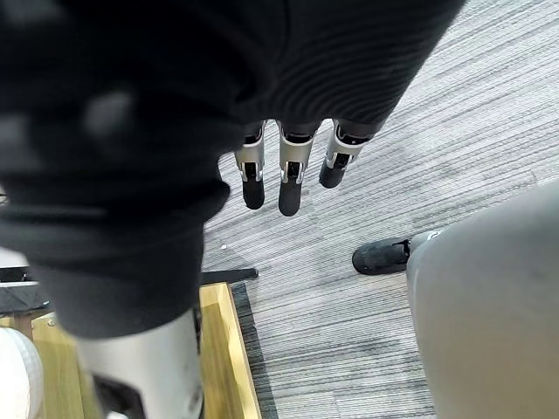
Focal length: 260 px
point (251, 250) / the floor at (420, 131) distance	44.7 centimeters.
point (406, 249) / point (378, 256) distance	5.1 centimeters.
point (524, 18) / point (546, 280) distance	65.1 centimeters.
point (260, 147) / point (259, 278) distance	54.1 centimeters.
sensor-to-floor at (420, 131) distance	52.8 centimeters.
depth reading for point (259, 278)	63.4 centimeters.
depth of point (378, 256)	51.1 centimeters.
